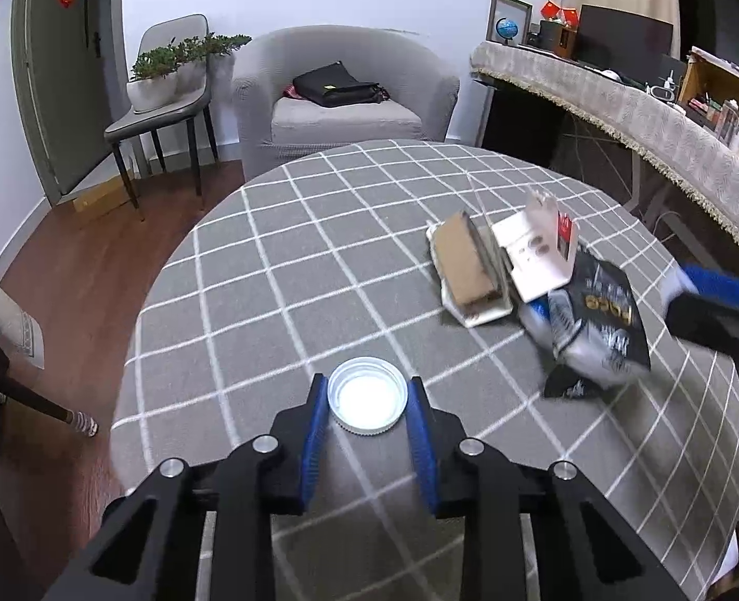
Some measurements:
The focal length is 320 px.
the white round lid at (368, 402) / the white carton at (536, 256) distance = 113 mm
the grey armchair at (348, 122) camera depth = 873 mm
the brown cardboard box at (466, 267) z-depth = 152 mm
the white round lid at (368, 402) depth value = 120 mm
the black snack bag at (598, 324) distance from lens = 122 mm
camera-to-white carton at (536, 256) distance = 152 mm
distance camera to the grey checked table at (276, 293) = 165 mm
